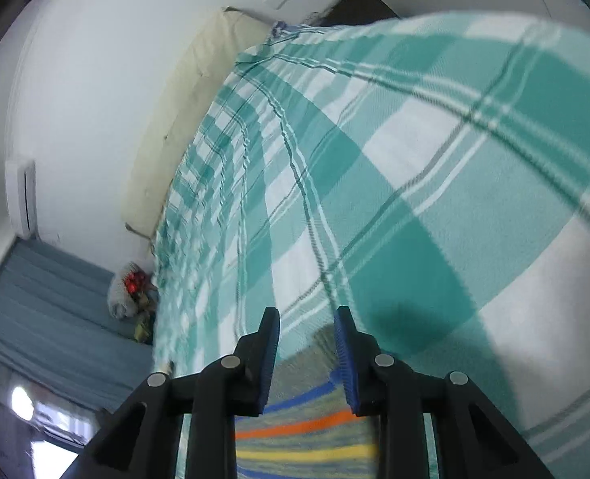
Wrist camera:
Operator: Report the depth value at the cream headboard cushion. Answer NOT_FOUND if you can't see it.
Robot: 116 cm.
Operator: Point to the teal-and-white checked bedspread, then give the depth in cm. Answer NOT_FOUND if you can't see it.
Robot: x=443, y=199, 14 cm
